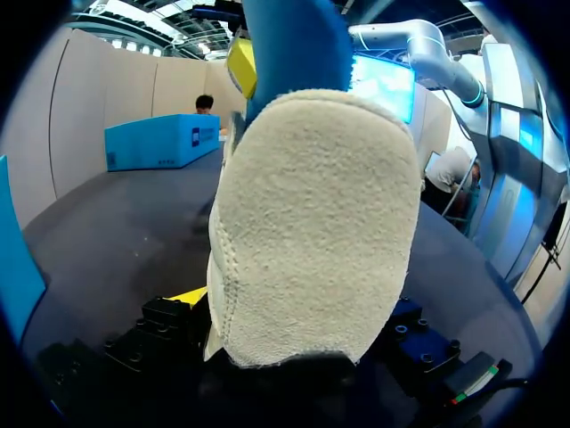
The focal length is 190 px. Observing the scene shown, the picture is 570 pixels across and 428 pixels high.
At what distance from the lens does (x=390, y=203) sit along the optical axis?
1.61 inches

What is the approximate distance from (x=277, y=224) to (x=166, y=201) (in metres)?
0.273

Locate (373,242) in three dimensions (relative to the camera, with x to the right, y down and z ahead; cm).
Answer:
(2.2, 0.6, 4.3)

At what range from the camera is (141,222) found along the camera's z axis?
0.629 feet

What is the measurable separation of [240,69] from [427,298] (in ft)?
0.779

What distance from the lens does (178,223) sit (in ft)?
0.665

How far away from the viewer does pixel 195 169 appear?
0.411 m

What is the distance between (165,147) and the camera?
38.3 centimetres

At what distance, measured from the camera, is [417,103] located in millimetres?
1654

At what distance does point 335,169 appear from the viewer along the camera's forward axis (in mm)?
40

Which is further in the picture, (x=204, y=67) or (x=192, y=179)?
(x=204, y=67)

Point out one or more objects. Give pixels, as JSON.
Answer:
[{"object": "blue insole", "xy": [295, 45]}]

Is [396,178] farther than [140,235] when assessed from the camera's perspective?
No

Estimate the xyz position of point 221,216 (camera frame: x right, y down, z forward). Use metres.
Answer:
(-0.016, -0.001, 0.047)

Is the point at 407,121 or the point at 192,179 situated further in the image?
the point at 407,121

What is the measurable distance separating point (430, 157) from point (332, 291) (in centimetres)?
300.5

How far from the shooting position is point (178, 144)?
0.386 m

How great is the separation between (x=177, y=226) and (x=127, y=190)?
0.205 meters
